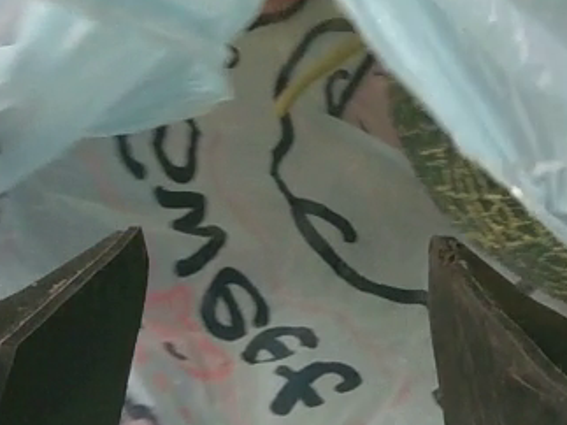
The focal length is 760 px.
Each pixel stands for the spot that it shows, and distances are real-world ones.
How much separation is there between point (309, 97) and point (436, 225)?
75 mm

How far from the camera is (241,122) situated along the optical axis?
31.9cm

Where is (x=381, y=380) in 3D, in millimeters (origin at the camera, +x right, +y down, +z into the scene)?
(35, 58, 270)

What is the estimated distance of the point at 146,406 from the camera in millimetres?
332

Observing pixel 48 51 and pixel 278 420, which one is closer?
pixel 48 51

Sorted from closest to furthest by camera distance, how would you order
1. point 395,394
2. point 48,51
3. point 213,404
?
point 48,51 < point 395,394 < point 213,404

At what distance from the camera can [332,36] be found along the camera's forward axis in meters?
0.29

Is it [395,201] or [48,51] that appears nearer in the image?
[48,51]

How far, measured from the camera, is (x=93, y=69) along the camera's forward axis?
13.6 centimetres

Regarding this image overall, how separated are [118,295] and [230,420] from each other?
192 millimetres

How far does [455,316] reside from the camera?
0.12 metres

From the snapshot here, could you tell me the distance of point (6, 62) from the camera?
5.08 inches

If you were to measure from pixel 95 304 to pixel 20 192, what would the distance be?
11.46 inches

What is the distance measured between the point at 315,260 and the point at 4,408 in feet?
0.69

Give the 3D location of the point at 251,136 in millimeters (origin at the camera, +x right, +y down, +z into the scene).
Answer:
(-13, -32, 315)

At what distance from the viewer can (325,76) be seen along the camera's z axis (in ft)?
0.96

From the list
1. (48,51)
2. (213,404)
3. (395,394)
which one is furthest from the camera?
(213,404)

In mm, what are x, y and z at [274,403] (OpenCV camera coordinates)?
(-3, 72, 297)

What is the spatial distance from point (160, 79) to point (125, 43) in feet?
0.04

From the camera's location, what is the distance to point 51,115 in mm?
140

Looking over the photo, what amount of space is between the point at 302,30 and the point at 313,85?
0.02 m

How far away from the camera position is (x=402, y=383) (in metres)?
0.27

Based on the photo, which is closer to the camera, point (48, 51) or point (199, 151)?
point (48, 51)
